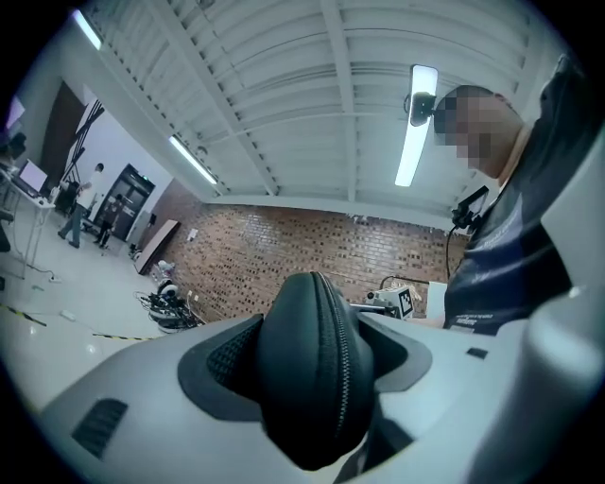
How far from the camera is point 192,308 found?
2045 millimetres

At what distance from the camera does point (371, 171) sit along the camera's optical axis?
1757 mm

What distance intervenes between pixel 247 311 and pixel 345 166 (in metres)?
2.48

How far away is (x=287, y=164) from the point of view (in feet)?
6.88

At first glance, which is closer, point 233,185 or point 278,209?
point 278,209

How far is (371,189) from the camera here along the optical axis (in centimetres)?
204.0

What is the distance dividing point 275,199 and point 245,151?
1007 millimetres

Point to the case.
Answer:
(315,372)

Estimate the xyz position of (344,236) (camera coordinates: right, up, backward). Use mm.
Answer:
(539, 85, -1944)

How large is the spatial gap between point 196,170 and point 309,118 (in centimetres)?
295.2

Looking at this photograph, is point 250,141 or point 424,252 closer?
point 424,252

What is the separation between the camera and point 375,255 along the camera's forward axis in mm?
1727

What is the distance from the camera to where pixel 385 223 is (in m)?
1.87

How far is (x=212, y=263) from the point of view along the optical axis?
92.94 inches

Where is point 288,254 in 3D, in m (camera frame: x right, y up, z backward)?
(-0.246, -0.173, -2.049)

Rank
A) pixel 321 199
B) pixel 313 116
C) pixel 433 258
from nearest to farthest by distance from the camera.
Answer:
pixel 313 116 → pixel 433 258 → pixel 321 199

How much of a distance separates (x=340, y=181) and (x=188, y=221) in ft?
12.77

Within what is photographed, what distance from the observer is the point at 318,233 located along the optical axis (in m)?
2.06
